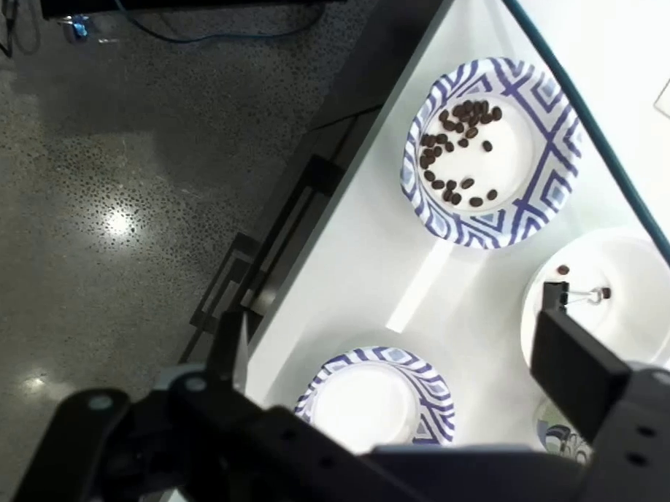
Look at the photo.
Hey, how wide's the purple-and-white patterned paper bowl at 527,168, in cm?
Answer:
14.6 cm
